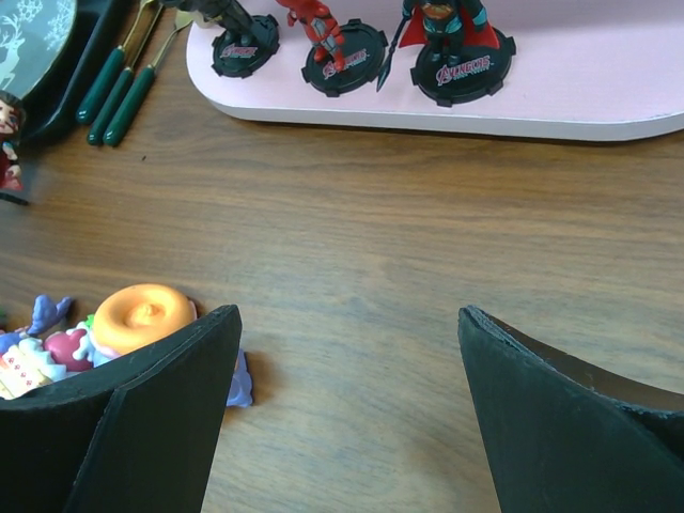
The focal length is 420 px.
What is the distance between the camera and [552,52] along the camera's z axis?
0.227 meters

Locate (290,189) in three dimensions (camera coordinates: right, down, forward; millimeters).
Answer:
(-42, -51, 293)

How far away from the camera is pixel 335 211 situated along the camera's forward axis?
27.5cm

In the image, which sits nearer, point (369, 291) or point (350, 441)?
point (350, 441)

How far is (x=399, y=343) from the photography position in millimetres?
233

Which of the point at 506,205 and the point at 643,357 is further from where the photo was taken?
the point at 506,205

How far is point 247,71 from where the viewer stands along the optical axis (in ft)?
0.986

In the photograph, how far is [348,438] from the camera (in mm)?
225

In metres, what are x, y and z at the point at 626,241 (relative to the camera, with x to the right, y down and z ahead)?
(0.141, -0.011, 0.212)

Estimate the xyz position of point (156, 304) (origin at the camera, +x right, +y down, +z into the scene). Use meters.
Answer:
(-0.123, 0.026, 0.266)

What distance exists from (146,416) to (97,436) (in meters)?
0.016

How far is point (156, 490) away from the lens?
87 mm

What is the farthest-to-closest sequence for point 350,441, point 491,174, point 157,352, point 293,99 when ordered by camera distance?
point 293,99
point 491,174
point 350,441
point 157,352

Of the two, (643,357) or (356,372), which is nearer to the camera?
(643,357)

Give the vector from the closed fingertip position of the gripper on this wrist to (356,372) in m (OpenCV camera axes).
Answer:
(0.005, 0.043, 0.086)

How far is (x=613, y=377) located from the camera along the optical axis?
8.3 cm

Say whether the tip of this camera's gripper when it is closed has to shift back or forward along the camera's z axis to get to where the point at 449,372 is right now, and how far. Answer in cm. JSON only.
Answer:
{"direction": "forward", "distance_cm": 7.0}

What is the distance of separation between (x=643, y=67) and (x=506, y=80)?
6.5 cm

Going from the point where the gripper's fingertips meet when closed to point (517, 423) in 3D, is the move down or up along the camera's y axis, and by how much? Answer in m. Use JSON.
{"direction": "down", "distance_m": 0.019}

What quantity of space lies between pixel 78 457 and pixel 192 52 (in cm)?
34.8

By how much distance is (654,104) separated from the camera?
20.0 cm

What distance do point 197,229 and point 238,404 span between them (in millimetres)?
137

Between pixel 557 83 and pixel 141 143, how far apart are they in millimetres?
326

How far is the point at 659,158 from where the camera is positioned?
21.9 cm

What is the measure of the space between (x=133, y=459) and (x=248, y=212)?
0.235 m

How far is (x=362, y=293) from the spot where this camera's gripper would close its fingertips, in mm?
101

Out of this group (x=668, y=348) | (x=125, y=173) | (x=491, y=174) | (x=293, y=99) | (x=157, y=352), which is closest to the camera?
(x=157, y=352)
